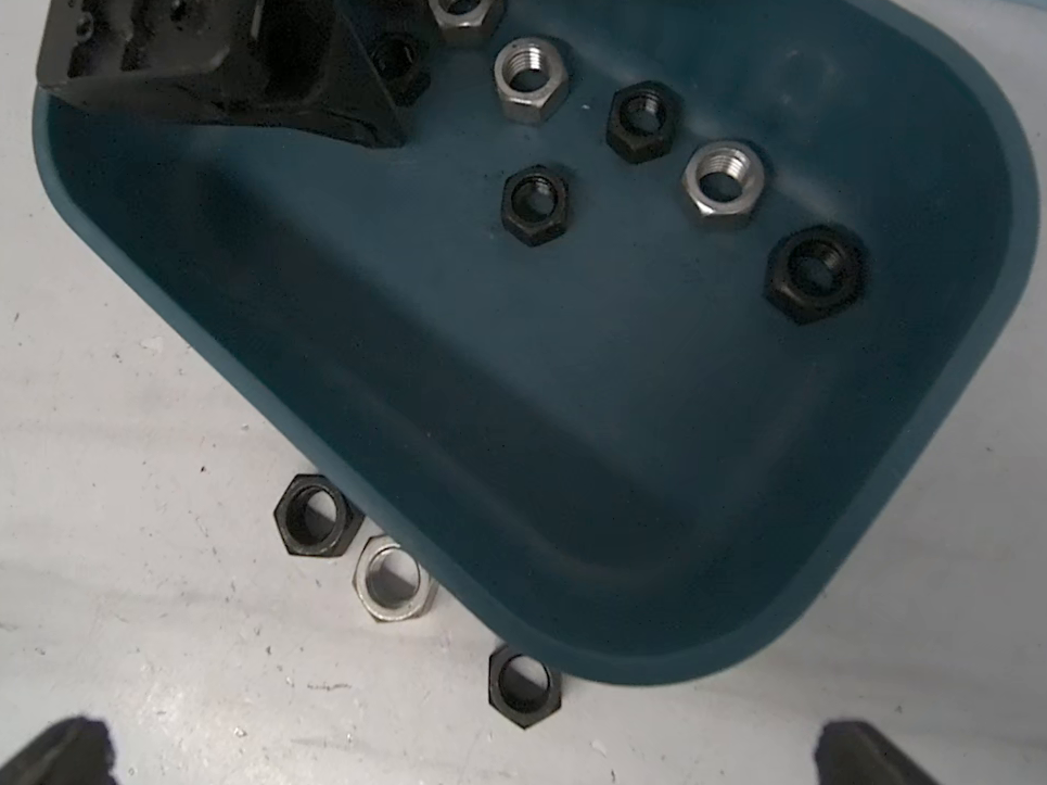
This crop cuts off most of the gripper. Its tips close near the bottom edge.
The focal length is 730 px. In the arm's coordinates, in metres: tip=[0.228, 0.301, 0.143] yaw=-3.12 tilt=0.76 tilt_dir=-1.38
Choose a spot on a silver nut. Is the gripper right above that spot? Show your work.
Silver nut: at (530, 70)
Going straight down, the gripper lands at: (537, 658)
Offset right in the image ≈ 0.003 m
Offset up in the image ≈ 0.181 m
Image right, in the arm's axes = (cos(yaw), sin(yaw)) = (cos(-3.12), sin(-3.12)) = (-1.000, -0.022)
Image up, in the arm's axes = (-sin(yaw), cos(yaw)) = (0.022, -1.000)
Move = offset right · image right + offset up · image up = 0.003 · (-1.000, -0.022) + 0.181 · (0.022, -1.000) = (0.001, -0.181) m
Target = tip + move = (0.228, 0.301) + (0.001, -0.181) = (0.229, 0.120) m
Length of the move = √(0.001² + (-0.181)²) = 0.181 m
Lined up (within 0.02 m)? 0.181 ≥ 0.02, so no
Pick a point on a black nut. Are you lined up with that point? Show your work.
Black nut: at (819, 260)
Going straight down, the gripper lands at: (537, 658)
Offset right in the image ≈ 0.090 m
Offset up in the image ≈ 0.109 m
Image right, in the arm's axes = (cos(yaw), sin(yaw)) = (cos(-3.12), sin(-3.12)) = (-1.000, -0.022)
Image up, in the arm's axes = (-sin(yaw), cos(yaw)) = (0.022, -1.000)
Move = offset right · image right + offset up · image up = 0.090 · (-1.000, -0.022) + 0.109 · (0.022, -1.000) = (-0.088, -0.111) m
Target = tip + move = (0.228, 0.301) + (-0.088, -0.111) = (0.140, 0.190) m
Length of the move = √((-0.088)² + (-0.111)²) = 0.142 m
Lined up (within 0.02 m)? 0.142 ≥ 0.02, so no
